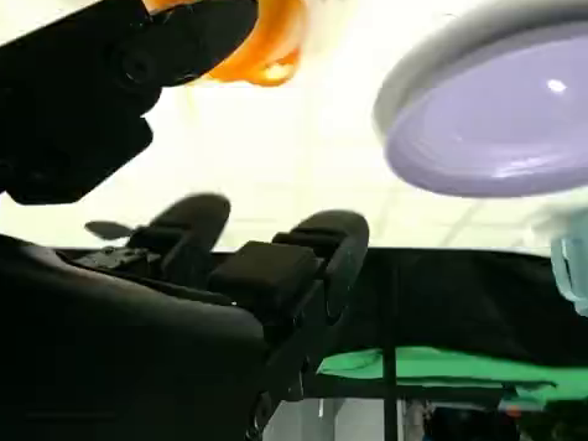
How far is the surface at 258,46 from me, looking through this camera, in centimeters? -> The surface at 258,46 sits about 23.8 cm away.
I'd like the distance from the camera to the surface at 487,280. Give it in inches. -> The depth is 37.4 in.
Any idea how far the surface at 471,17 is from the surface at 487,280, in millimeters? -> I'd say 779 mm.
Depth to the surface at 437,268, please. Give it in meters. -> Depth: 0.935 m.
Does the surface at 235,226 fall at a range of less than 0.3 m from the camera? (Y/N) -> N
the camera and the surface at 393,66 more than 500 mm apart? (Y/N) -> N
